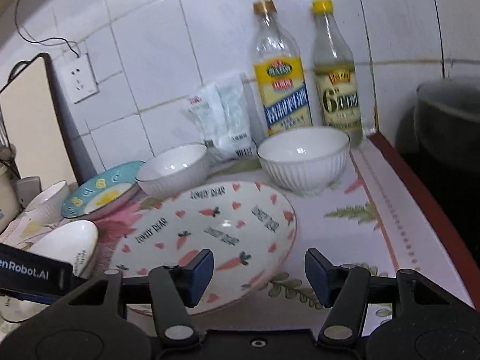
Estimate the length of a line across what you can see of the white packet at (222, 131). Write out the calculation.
Physical size ≈ 13.9 cm
Endpoints: (211, 82), (229, 160)
Apparent size = √((229 − 211)² + (160 − 82)²) = 80 px
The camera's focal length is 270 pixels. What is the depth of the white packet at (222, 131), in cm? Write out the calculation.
Depth = focal length × physical size ÷ apparent size = 270 × 13.9 ÷ 80 = 46.9 cm
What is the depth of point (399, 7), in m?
0.331
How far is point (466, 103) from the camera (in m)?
0.298
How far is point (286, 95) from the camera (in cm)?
38.9
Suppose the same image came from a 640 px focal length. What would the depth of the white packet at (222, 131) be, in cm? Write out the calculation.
Depth = focal length × physical size ÷ apparent size = 640 × 13.9 ÷ 80 = 111.2 cm
